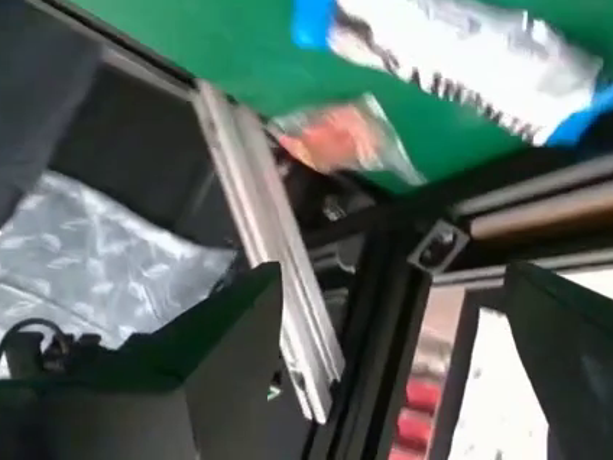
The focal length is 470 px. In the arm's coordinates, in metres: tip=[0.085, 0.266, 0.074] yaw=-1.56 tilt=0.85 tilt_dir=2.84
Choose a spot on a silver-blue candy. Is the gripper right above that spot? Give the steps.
Silver-blue candy: at (448, 47)
Where the gripper would land: (471, 69)
Gap right in the image ≈ -0.007 m
Gap up in the image ≈ 0.006 m
Image right, in the arm's axes = (cos(yaw), sin(yaw)) = (cos(-1.56), sin(-1.56)) = (0.011, -1.000)
Image up, in the arm's axes = (-sin(yaw), cos(yaw)) = (1.000, 0.011)
Move = gap right * image right + gap up * image up = -0.007 * (0.011, -1.000) + 0.006 * (1.000, 0.011) = (0.006, 0.007) m
New position = tip + move = (0.085, 0.266) + (0.006, 0.007) = (0.091, 0.273) m
Length of the move = sqrt(0.006^2 + 0.007^2) = 0.009 m
Lined up (within 0.02 m)? 0.009 < 0.02, so yes
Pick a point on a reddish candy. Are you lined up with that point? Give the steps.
Reddish candy: at (341, 142)
Where the gripper would land: (471, 69)
Gap right in the image ≈ -0.044 m
Gap up in the image ≈ -0.077 m
Image right, in the arm's axes = (cos(yaw), sin(yaw)) = (cos(-1.56), sin(-1.56)) = (0.011, -1.000)
Image up, in the arm's axes = (-sin(yaw), cos(yaw)) = (1.000, 0.011)
Move = gap right * image right + gap up * image up = -0.044 * (0.011, -1.000) + (-0.077) * (1.000, 0.011) = (-0.077, 0.043) m
New position = tip + move = (0.085, 0.266) + (-0.077, 0.043) = (0.008, 0.309) m
Length of the move = sqrt((-0.077)^2 + 0.043^2) = 0.088 m
Lined up (within 0.02 m)? 0.088 >= 0.02, so no
